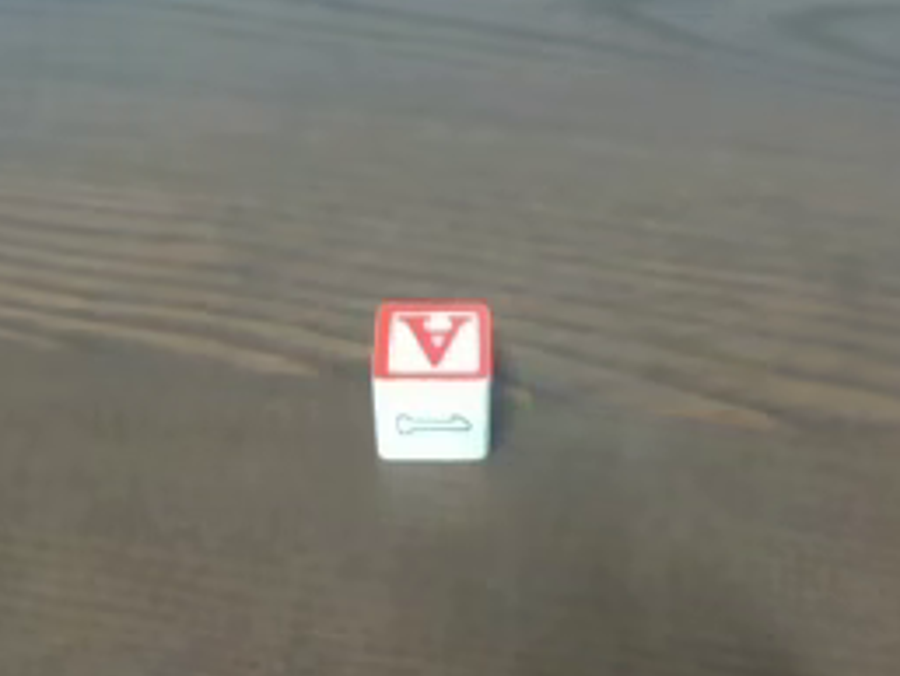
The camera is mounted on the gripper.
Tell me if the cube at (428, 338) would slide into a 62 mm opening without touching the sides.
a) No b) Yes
b
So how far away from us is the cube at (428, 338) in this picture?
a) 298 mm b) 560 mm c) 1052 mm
a
